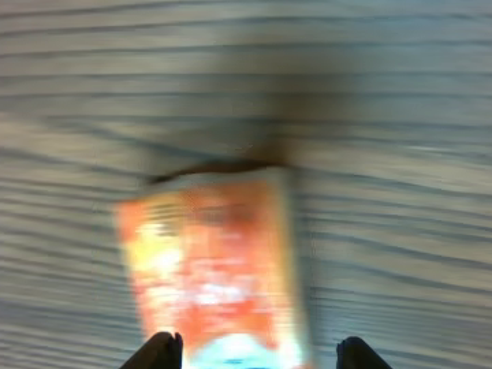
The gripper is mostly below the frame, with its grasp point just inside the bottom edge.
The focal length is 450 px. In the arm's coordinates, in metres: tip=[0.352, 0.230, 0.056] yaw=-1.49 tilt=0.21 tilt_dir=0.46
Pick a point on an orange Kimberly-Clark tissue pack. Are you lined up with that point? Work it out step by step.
Orange Kimberly-Clark tissue pack: pixel (204, 228)
Spot straight below the gripper: (272, 289)
Error right in the image ≈ -0.020 m
Error up in the image ≈ 0.018 m
Image right, in the arm's axes = (cos(yaw), sin(yaw)) = (cos(-1.49), sin(-1.49)) = (0.081, -0.997)
Image up, in the arm's axes = (-sin(yaw), cos(yaw)) = (0.997, 0.081)
Move = error right * image right + error up * image up = -0.020 * (0.081, -0.997) + 0.018 * (0.997, 0.081) = (0.016, 0.021) m
Target = tip + move = (0.352, 0.230) + (0.016, 0.021) = (0.368, 0.251) m
Distance to move = sqrt(0.016^2 + 0.021^2) = 0.026 m
Lined up (within 0.02 m)? 0.026 >= 0.02, so no
